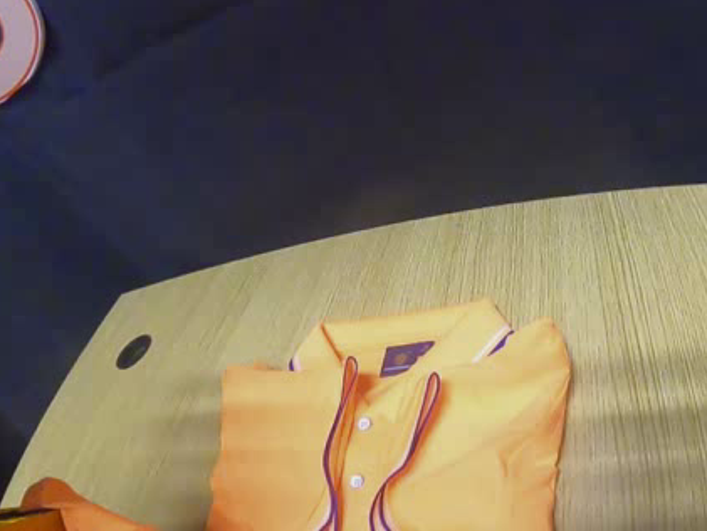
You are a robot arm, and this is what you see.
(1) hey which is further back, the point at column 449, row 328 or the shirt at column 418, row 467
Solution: the point at column 449, row 328
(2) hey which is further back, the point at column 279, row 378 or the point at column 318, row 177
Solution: the point at column 318, row 177
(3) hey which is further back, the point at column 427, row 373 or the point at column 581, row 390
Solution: the point at column 427, row 373
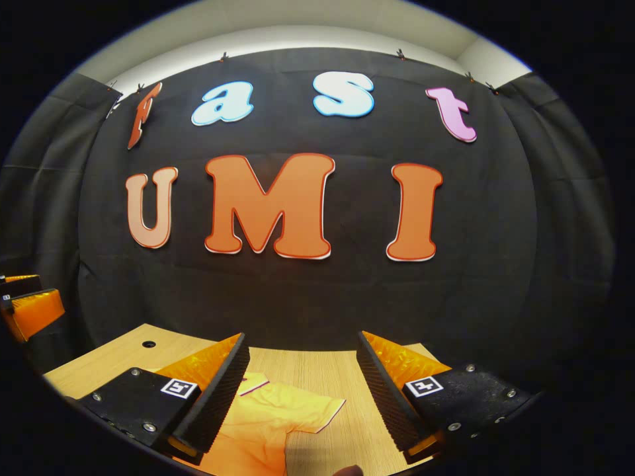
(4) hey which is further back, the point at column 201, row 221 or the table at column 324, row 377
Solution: the point at column 201, row 221
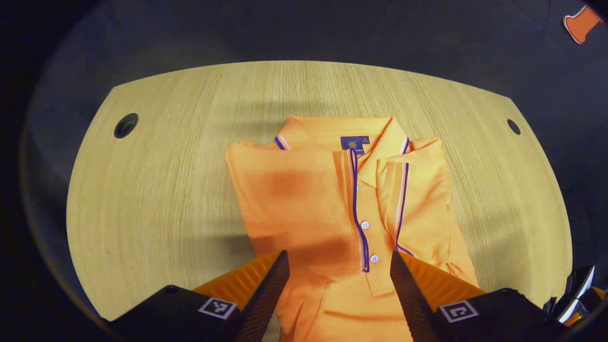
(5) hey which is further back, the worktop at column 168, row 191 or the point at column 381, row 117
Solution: the point at column 381, row 117
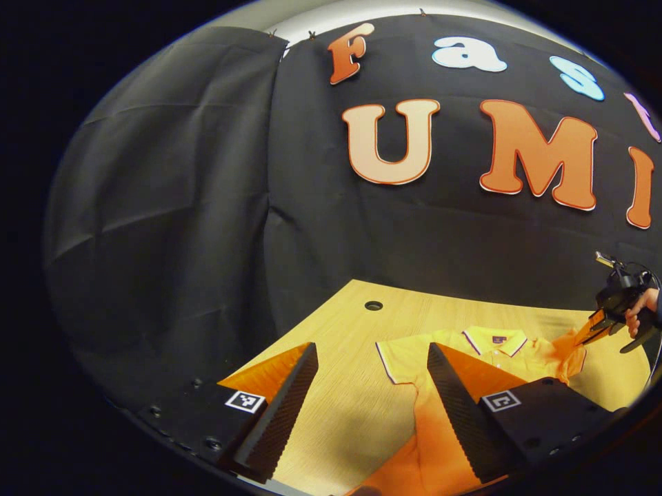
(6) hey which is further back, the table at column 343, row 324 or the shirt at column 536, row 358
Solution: the table
